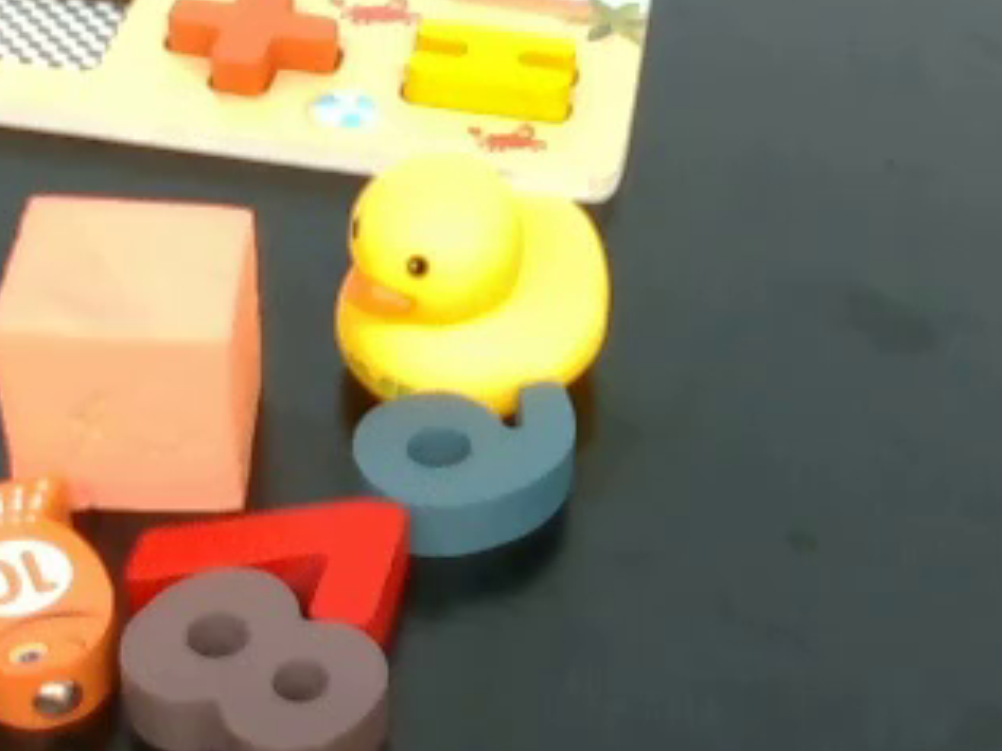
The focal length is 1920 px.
The duck @ (x=469, y=275) is roughly 3.7cm across.
